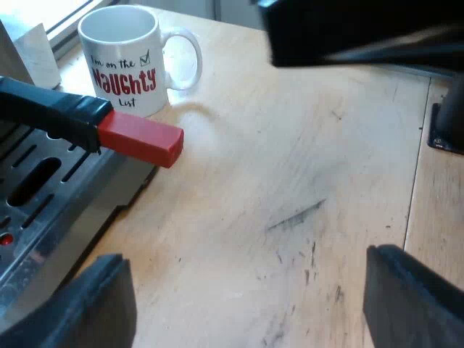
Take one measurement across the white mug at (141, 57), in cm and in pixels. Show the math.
Real span ≈ 11.7 cm
Opposite edges: (90, 72), (196, 41)
Span in pixels = sqrt((196 - 90)^2 + (72 - 41)^2) = 110 px
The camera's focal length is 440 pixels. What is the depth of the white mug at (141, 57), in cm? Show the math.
Distance = focal length * real span / span in pixels = 440 * 11.7 / 110 = 46.8 cm
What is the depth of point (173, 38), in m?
0.615
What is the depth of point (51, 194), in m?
0.345
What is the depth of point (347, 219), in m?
0.406
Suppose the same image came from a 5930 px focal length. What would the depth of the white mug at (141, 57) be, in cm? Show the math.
Distance = focal length * real span / span in pixels = 5930 * 11.7 / 110 = 630.7 cm
